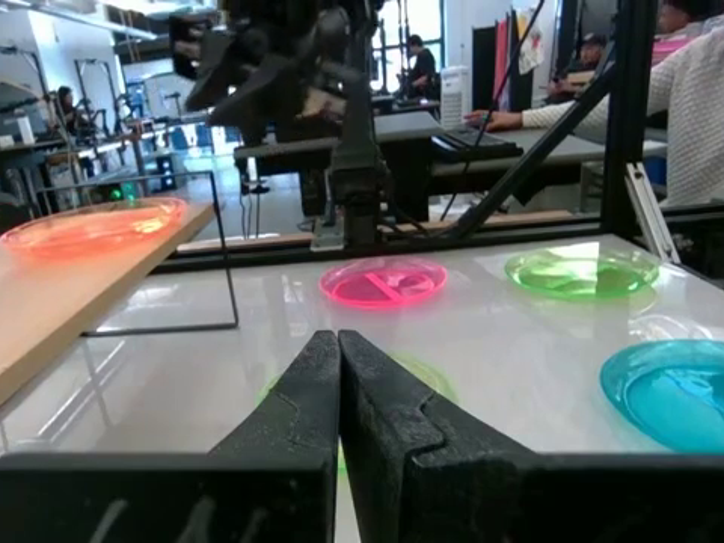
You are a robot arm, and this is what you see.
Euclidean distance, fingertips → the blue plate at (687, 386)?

approximately 389 mm

